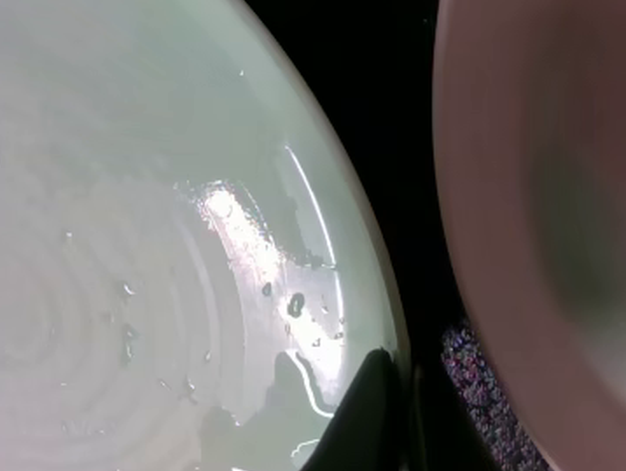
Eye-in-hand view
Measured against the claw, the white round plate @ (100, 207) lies left.
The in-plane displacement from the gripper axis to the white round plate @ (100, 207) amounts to 2.1in to the left and 0.9in up.
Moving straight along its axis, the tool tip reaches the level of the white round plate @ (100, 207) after 0.9in.
